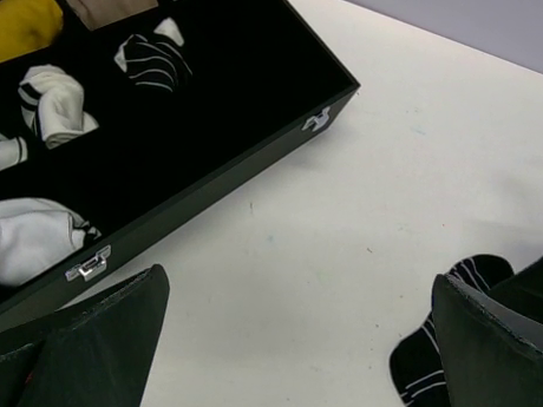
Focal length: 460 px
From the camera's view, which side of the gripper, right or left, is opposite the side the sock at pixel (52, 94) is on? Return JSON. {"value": "right"}
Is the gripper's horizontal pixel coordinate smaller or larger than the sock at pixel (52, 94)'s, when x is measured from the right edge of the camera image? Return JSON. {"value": "smaller"}
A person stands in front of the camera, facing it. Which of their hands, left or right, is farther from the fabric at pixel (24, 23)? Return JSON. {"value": "left"}
